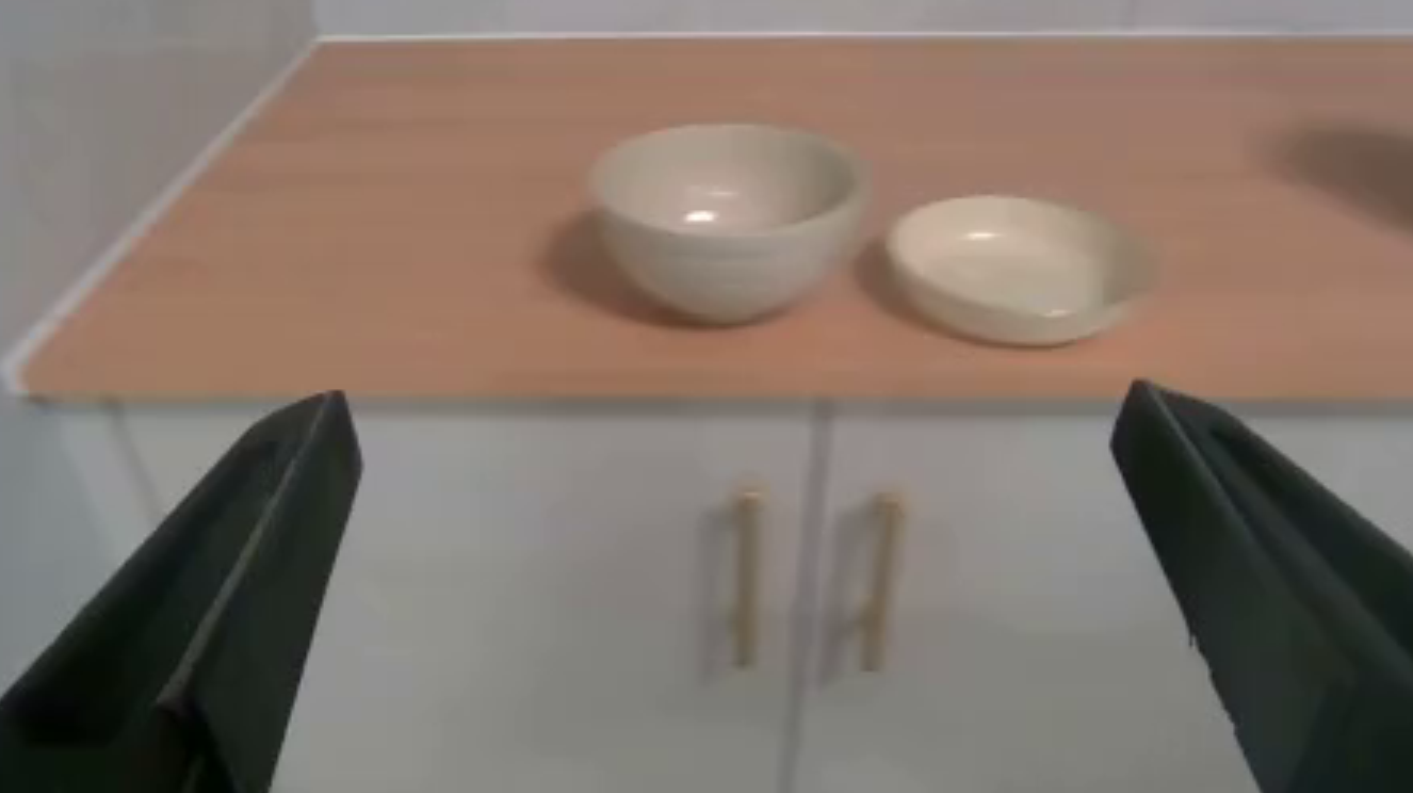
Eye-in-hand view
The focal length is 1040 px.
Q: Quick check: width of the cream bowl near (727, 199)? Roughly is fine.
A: about 13 cm
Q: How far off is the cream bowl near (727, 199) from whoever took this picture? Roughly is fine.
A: about 61 cm
